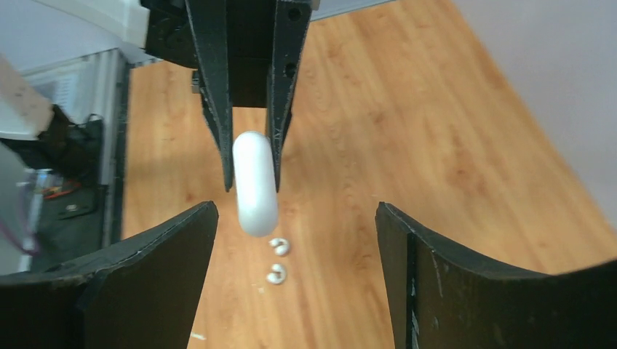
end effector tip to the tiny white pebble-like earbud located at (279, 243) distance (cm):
33.1
